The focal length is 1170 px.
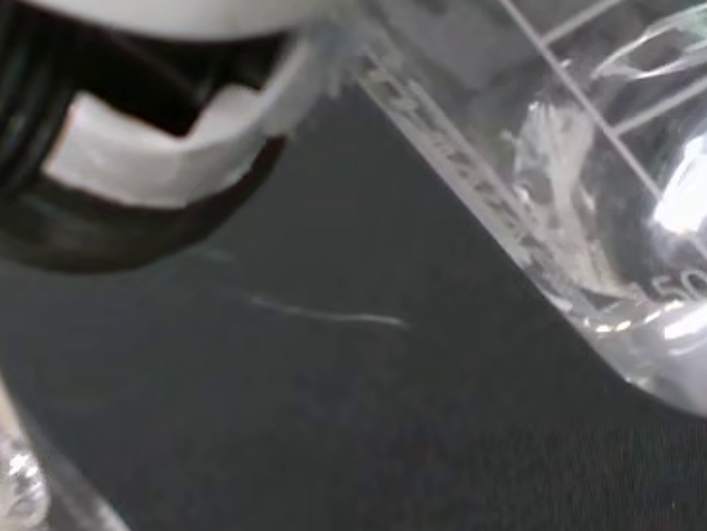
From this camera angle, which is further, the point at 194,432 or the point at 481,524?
the point at 194,432

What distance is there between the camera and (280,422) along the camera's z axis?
29.8cm

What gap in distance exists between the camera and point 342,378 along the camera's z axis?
0.989ft

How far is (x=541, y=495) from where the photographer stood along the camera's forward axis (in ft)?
0.811

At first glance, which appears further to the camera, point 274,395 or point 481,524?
point 274,395

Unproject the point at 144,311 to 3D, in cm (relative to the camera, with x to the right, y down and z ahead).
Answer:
(-6.5, 1.4, 36.3)

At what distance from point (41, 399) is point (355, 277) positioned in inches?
4.00

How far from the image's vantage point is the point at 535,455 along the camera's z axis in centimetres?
25.6

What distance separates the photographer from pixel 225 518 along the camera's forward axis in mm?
280

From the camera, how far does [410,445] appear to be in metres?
0.274

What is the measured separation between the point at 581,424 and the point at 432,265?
0.079 metres

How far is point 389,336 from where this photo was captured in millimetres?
307

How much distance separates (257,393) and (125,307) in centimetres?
7.8

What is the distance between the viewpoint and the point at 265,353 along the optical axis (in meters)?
0.323

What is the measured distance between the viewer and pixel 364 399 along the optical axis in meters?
0.292

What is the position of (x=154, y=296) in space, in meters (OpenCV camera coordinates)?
(-0.062, 0.010, 0.367)

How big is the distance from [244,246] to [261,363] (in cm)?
5.9

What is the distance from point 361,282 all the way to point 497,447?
8.2cm

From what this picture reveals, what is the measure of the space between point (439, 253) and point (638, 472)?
101 mm

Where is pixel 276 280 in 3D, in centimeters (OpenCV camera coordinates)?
(-2.3, 0.5, 34.6)
